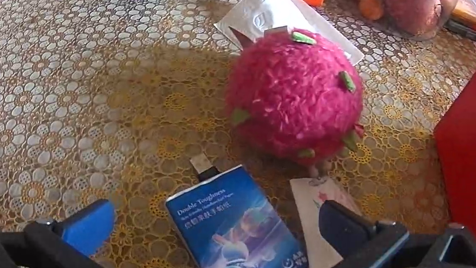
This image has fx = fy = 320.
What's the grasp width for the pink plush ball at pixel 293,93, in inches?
3.7

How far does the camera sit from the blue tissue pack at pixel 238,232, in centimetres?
15.8

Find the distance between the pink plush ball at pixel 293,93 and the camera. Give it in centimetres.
17.8

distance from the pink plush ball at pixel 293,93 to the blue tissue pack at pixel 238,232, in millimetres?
83

